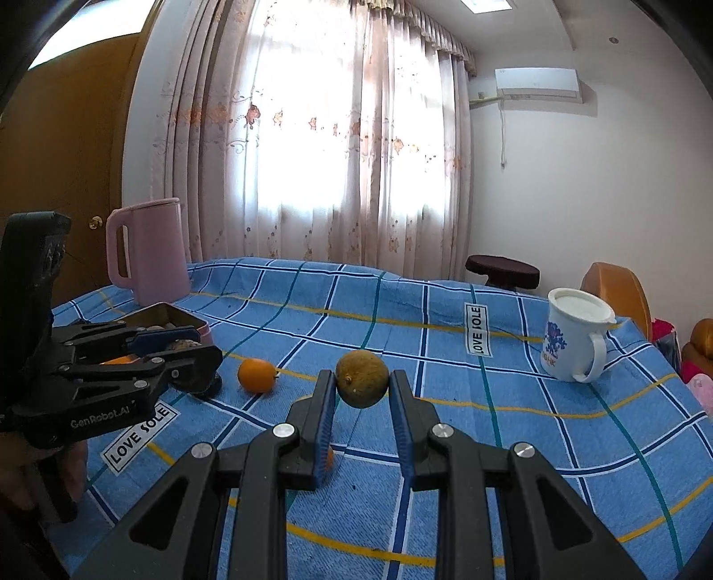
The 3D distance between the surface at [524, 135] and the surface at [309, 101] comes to 188 centimeters.
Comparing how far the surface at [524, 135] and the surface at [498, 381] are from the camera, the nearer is the surface at [498, 381].
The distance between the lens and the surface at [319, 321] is 41 centimeters.
